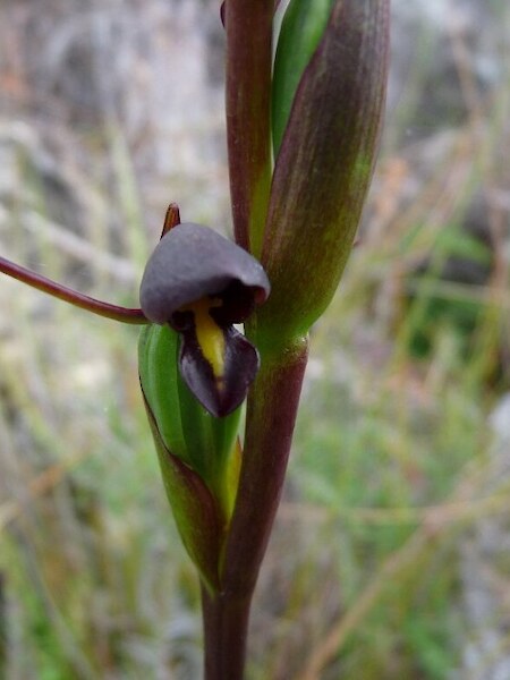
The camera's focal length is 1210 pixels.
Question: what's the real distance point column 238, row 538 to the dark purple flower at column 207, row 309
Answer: I'd say 27 mm.

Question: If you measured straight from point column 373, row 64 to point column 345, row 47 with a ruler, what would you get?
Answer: It comes to 3 mm.

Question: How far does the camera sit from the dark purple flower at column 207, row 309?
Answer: 116 mm, roughly.

